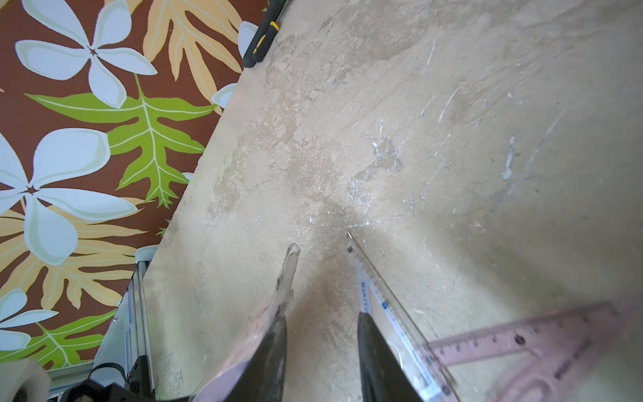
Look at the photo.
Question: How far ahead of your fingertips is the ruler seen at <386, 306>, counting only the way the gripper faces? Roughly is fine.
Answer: 0.05 metres

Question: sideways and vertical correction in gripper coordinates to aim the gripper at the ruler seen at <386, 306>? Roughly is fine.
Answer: Right by 0.05 metres and down by 0.05 metres

